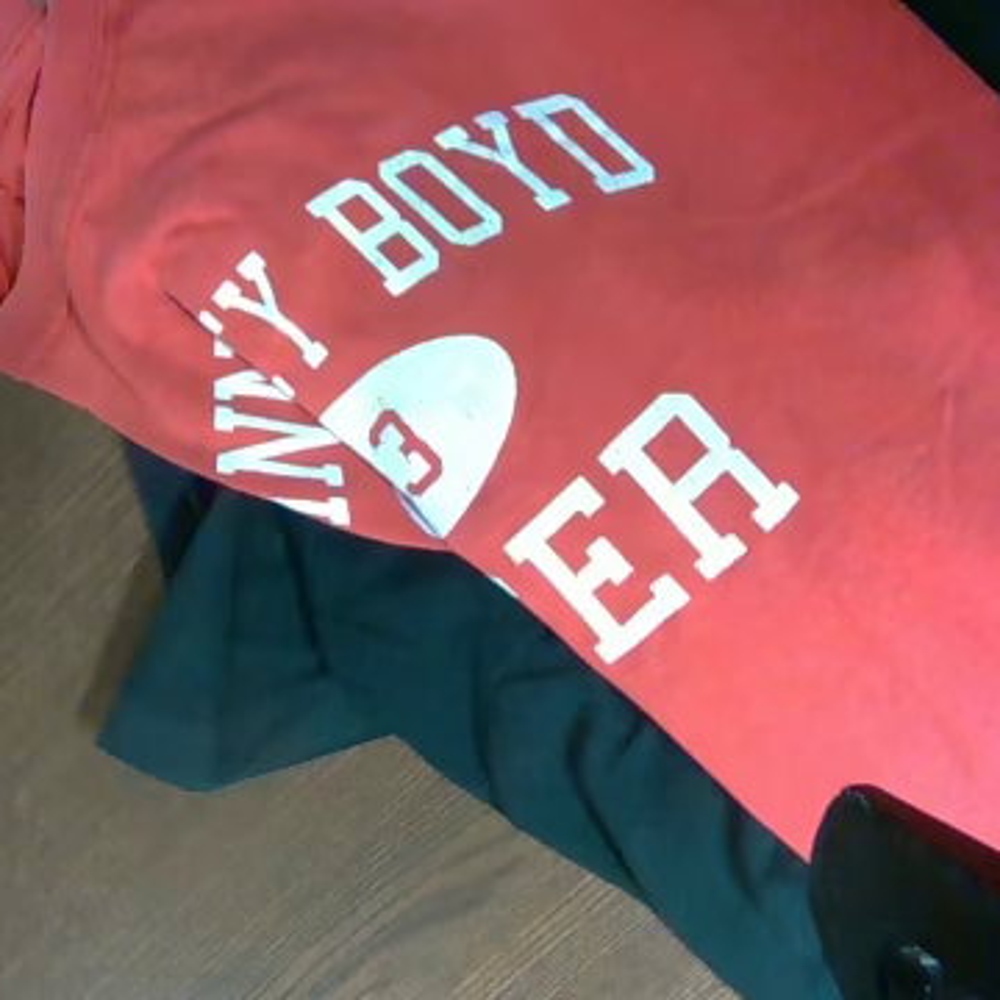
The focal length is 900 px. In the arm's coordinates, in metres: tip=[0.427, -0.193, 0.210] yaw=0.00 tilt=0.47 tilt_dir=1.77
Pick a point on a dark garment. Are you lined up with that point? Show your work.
Dark garment: at (340, 640)
Where the gripper would land: (454, 620)
Gap right in the picture ≈ -0.038 m
Gap up in the picture ≈ -0.008 m
Picture right, in the arm's axes = (cos(yaw), sin(yaw)) = (cos(0.00), sin(0.00)) = (1.000, 0.000)
Picture up, in the arm's axes = (-sin(yaw), cos(yaw)) = (0.000, 1.000)
Move = gap right × picture right + gap up × picture up = -0.038 × (1.000, 0.000) + (-0.008) × (0.000, 1.000) = (-0.038, -0.008) m
Target = tip + move = (0.427, -0.193) + (-0.038, -0.008) = (0.389, -0.201) m
Length of the move = √((-0.038)² + (-0.008)²) = 0.039 m
Lined up (within 0.02 m)? 0.039 ≥ 0.02, so no
